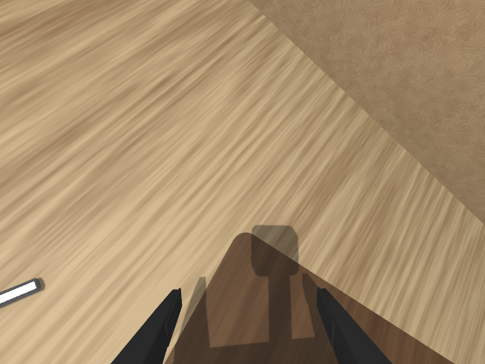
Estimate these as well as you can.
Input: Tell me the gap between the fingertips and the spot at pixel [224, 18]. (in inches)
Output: 10.3 inches
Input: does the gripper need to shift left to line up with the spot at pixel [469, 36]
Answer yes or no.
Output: no
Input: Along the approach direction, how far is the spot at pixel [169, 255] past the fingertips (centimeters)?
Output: 5.7 centimeters
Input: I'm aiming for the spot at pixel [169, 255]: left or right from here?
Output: left
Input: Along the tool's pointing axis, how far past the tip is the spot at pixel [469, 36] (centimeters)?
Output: 27.3 centimeters
